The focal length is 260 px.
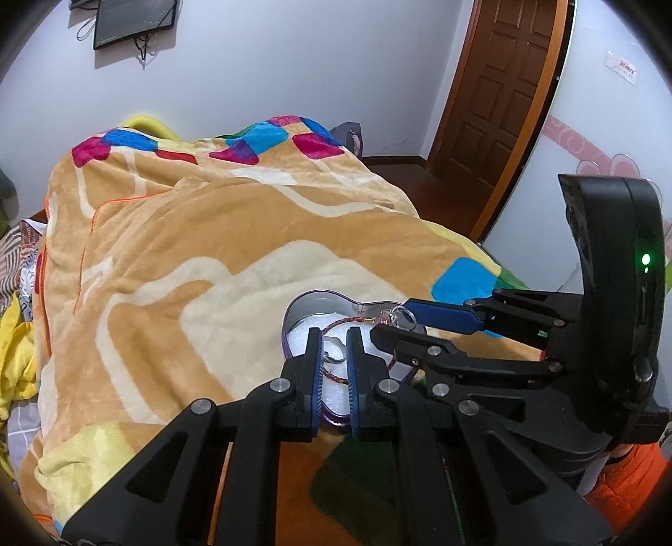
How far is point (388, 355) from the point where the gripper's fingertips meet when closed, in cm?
6.0

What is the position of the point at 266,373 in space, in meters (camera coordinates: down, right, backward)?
(0.073, -0.049, -0.168)

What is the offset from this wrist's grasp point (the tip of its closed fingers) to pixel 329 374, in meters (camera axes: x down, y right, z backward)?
(0.031, -0.004, -0.024)

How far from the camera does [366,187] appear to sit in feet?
1.785

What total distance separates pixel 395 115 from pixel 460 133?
1.728 feet

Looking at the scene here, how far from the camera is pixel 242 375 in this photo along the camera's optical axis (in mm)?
163

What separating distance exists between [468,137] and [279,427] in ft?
6.869

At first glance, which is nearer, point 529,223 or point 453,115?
point 529,223

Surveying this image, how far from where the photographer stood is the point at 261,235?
244mm

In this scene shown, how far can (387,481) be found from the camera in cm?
12.0

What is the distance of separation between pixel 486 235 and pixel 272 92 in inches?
52.73

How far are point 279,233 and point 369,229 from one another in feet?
0.345

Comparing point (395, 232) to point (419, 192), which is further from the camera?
point (419, 192)

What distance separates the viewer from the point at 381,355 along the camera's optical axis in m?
0.173

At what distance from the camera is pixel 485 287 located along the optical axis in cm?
25.6

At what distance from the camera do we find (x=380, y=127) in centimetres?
163.9

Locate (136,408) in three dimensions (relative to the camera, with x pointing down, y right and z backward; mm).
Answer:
(92, -134, -115)

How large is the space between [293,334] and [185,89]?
132.5 centimetres

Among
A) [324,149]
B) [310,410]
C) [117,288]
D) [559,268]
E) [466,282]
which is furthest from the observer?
[559,268]

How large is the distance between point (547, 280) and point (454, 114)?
57.13 inches

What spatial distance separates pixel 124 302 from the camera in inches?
6.48

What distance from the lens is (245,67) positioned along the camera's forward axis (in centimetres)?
92.2

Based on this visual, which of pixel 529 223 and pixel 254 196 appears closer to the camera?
pixel 254 196

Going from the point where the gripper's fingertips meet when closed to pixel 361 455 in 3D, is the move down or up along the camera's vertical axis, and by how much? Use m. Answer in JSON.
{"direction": "down", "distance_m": 0.082}

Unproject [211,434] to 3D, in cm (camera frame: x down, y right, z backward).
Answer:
(4.7, -3.6, -5.7)

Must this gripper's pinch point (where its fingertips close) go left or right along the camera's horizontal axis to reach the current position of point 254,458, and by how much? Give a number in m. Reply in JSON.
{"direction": "left", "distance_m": 0.020}

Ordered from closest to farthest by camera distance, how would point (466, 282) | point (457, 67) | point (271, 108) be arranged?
1. point (466, 282)
2. point (271, 108)
3. point (457, 67)
